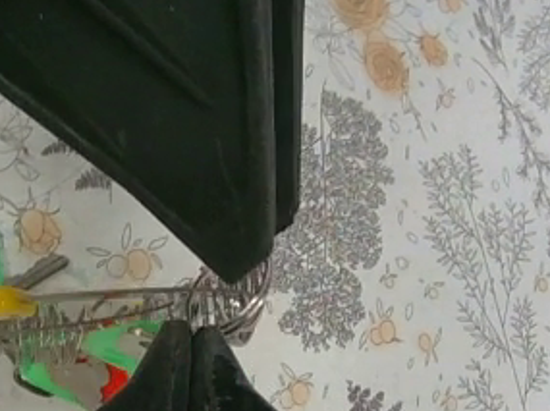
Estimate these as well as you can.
Q: The point at (215, 120) from the point at (475, 220), distance? Report lengths in centimeters. Number only.
A: 31.2
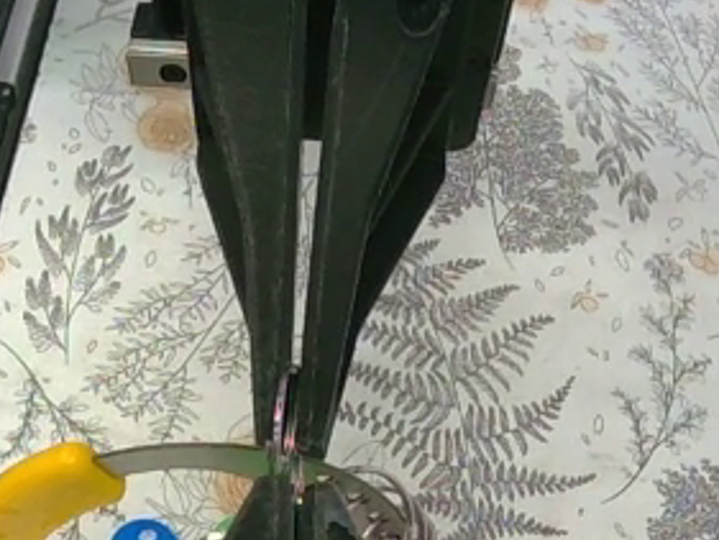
Q: The point at (269, 31) from the point at (390, 241), distance? Report lengths in centimeters. Number only.
A: 5.7
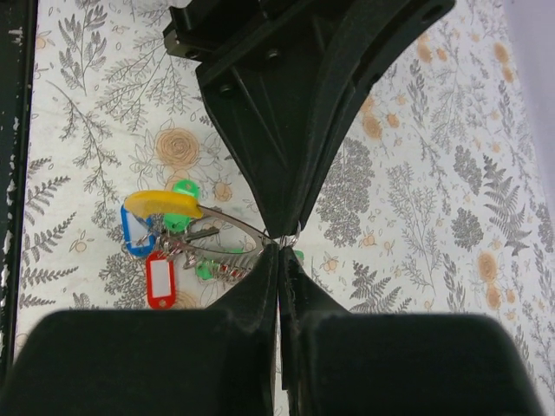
Q: The point at (478, 46) from the point at (401, 229), distance? Report lengths in centimeters. Number only.
A: 37.9
